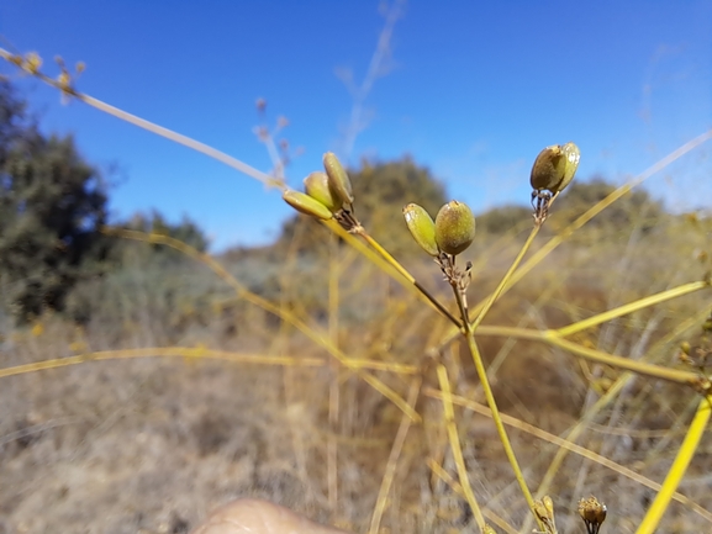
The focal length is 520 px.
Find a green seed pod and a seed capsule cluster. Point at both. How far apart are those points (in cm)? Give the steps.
Green seed pod: pixel (421, 228), depth ~ 9.3 cm
Seed capsule cluster: pixel (323, 191), depth ~ 11.2 cm
Gap in the image plane ~ 2.1 cm
Depth gap = 11.2 - 9.3 = 1.9 cm
Total distance = sqrt(gap in the image plane**2 + depth gap**2) = sqrt(2.1**2 + 1.9**2) = 2.8 cm
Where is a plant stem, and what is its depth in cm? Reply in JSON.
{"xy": [495, 408], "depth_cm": 9.8}
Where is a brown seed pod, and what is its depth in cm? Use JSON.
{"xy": [454, 227], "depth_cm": 8.8}
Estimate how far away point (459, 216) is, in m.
0.088
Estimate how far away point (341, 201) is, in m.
0.112
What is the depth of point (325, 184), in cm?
11.3
